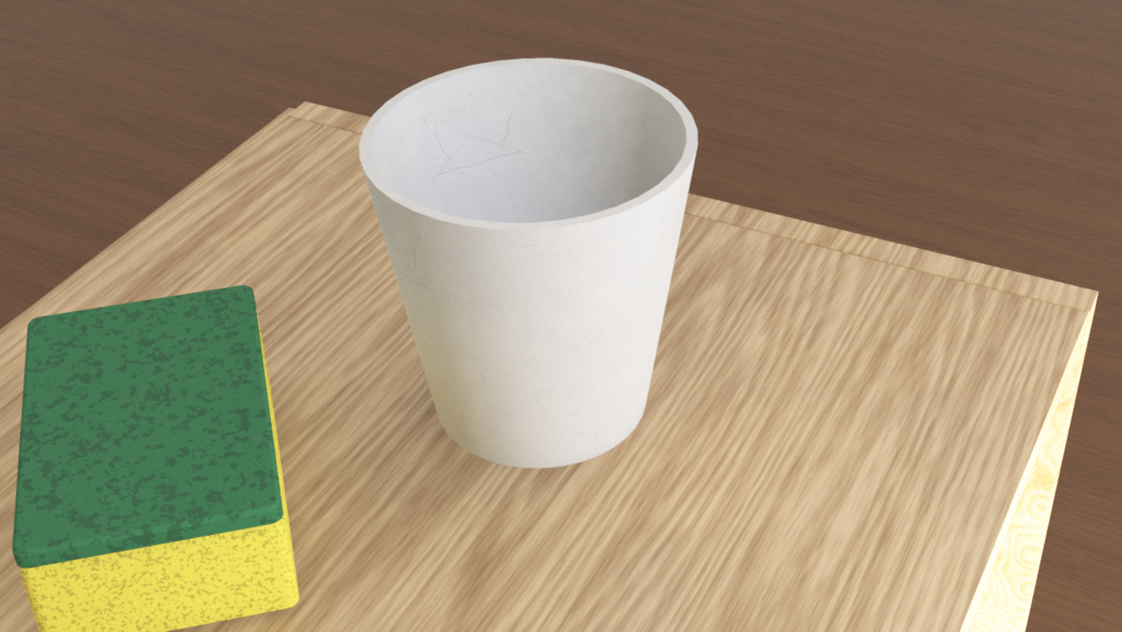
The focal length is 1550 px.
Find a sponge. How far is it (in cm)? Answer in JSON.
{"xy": [151, 467], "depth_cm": 39.3}
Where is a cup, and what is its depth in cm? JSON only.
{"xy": [535, 295], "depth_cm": 39.4}
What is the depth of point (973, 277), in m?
0.511
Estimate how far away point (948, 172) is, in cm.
178.0
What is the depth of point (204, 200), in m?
0.565
